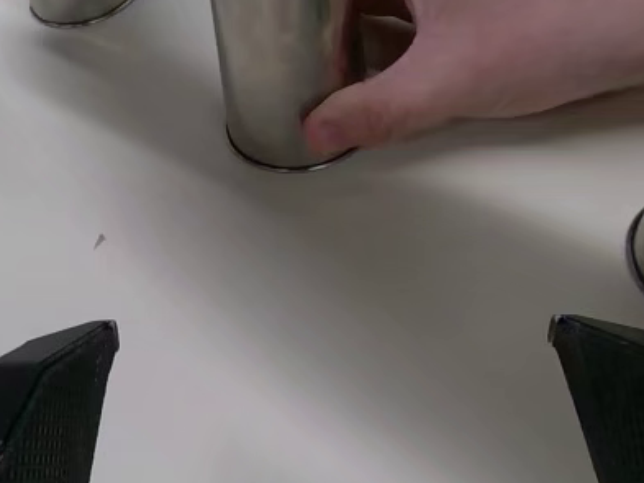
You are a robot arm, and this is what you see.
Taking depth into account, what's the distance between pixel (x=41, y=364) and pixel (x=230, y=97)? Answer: I'd say 179 mm.
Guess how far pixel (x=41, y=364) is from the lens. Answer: The depth is 73 mm.
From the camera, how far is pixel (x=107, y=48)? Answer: Looks like 301 mm.
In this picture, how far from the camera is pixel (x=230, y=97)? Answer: The camera is 239 mm from pixel (x=230, y=97).
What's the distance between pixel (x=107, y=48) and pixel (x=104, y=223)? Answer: About 109 mm.
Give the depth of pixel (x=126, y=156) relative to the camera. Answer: 256 mm, roughly.
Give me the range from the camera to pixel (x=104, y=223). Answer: It's about 235 mm away.
